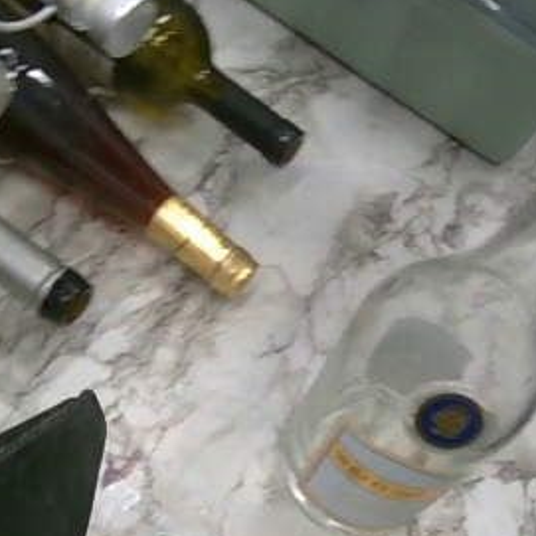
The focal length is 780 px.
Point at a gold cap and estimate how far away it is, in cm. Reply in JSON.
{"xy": [180, 230], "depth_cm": 44.0}
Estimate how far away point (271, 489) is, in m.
0.414
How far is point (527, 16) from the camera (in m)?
0.531
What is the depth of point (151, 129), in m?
0.522
